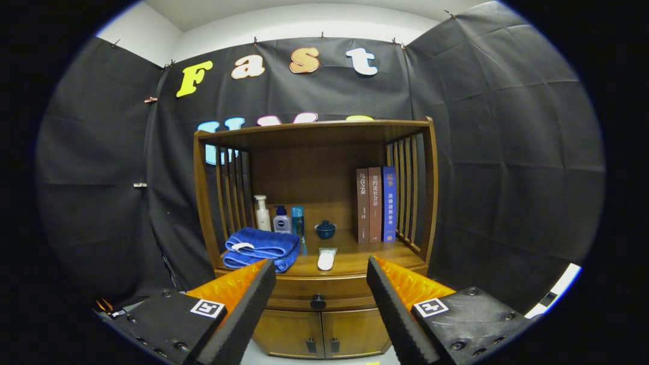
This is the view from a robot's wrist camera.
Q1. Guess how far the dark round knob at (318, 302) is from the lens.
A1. 0.37m

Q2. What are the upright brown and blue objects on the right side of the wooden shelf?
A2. They are thick books standing side by side.

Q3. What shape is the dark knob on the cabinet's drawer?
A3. Round

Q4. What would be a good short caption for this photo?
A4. Gripper facing a wooden cabinet with books and toiletries

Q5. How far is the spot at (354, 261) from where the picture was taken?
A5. 0.48m

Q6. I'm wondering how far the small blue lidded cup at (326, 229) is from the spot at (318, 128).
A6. 0.39m

